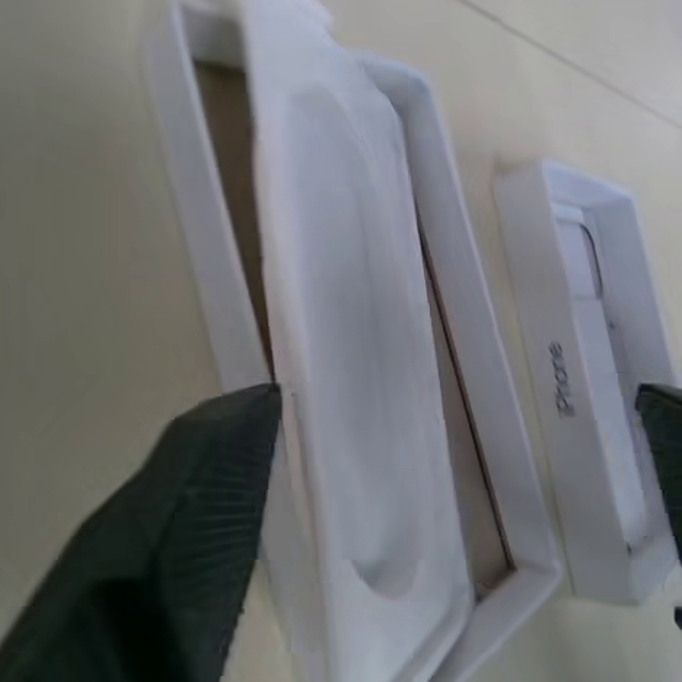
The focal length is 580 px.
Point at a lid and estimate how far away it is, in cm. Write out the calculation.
Position in the image: (582, 395)
Opposite edges: (560, 165), (643, 600)
Size in pixels = sqrt((643 - 560)^2 + (600 - 165)^2) = 443 px
Actual size ≈ 19.6 cm
Distance = focal length * actual size / size in pixels = 580 * 19.6 / 443 = 25.7 cm
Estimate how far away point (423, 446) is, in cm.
16.3
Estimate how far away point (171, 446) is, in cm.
7.1
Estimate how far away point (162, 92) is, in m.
0.14
